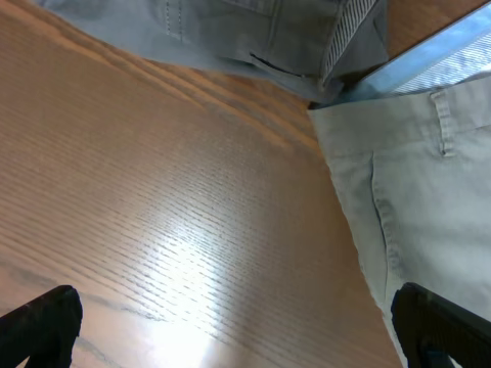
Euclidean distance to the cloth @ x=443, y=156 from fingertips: 24.5 centimetres
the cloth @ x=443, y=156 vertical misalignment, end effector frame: 2.5 centimetres down
